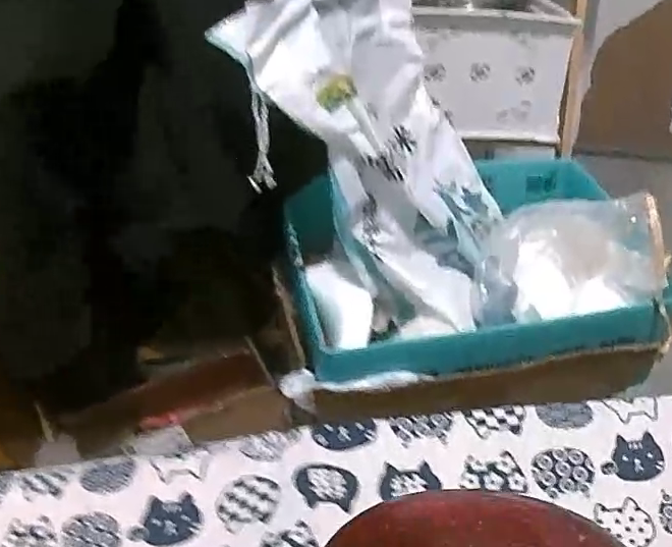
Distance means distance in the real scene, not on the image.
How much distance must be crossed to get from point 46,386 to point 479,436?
668 mm

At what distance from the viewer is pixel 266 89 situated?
465mm

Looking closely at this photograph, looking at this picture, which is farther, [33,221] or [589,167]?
[589,167]

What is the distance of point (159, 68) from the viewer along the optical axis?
0.526 metres

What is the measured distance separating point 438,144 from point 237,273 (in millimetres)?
242

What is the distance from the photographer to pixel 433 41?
66.9 centimetres

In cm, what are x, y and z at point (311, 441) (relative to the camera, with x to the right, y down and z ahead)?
(-1.6, 10.1, 37.1)

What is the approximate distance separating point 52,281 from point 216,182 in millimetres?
171

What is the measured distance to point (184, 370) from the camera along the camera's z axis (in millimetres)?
793

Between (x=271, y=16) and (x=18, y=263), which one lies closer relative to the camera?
(x=271, y=16)

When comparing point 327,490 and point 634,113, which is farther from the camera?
point 634,113

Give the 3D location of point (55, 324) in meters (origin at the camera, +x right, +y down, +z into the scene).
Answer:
(-0.260, 0.031, 0.540)

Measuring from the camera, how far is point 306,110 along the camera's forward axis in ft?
1.562

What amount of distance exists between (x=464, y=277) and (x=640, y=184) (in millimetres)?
1182

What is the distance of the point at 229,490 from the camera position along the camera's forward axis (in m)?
0.355

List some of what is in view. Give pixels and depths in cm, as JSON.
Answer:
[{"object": "teal box", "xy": [501, 338], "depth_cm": 50.3}]

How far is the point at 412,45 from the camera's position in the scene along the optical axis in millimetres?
585

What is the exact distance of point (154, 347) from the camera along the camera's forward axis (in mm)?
848
